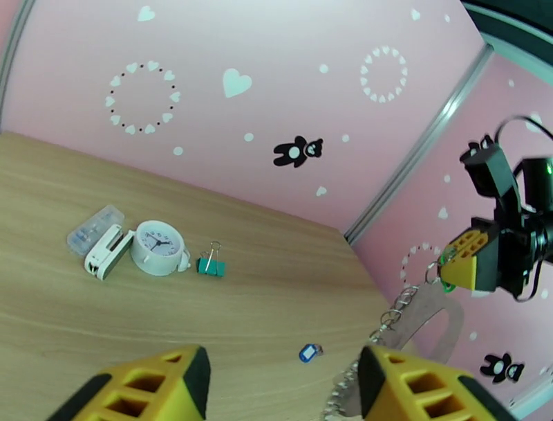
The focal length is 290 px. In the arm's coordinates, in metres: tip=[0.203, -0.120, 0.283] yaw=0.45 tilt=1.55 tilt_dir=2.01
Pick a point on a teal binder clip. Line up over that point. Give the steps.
Teal binder clip: at (208, 264)
Where the gripper would land: below the picture
Gap right in the picture: about 0.007 m
Gap up in the picture: about 0.336 m
Picture right, in the arm's axes = (cos(yaw), sin(yaw)) = (cos(0.45), sin(0.45)) = (0.900, 0.435)
Picture up, in the arm's axes = (-sin(yaw), cos(yaw)) = (-0.435, 0.900)
Move = gap right * picture right + gap up * picture up = 0.007 * (0.900, 0.435) + 0.336 * (-0.435, 0.900) = (-0.140, 0.305) m
Target = tip + move = (0.203, -0.120) + (-0.140, 0.305) = (0.063, 0.185) m
Distance to move = sqrt((-0.140)^2 + 0.305^2) = 0.336 m
Lined up before the move (within 0.02 m)? 0.336 >= 0.02, so no
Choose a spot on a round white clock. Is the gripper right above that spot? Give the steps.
Round white clock: at (160, 253)
Where the gripper would land: below the picture
Gap right in the picture: about -0.076 m
Gap up in the picture: about 0.292 m
Picture right, in the arm's axes = (cos(yaw), sin(yaw)) = (cos(0.45), sin(0.45)) = (0.900, 0.435)
Picture up, in the arm's axes = (-sin(yaw), cos(yaw)) = (-0.435, 0.900)
Move = gap right * picture right + gap up * picture up = -0.076 * (0.900, 0.435) + 0.292 * (-0.435, 0.900) = (-0.195, 0.230) m
Target = tip + move = (0.203, -0.120) + (-0.195, 0.230) = (0.008, 0.110) m
Distance to move = sqrt((-0.195)^2 + 0.230^2) = 0.302 m
Lined up (within 0.02 m)? 0.302 >= 0.02, so no
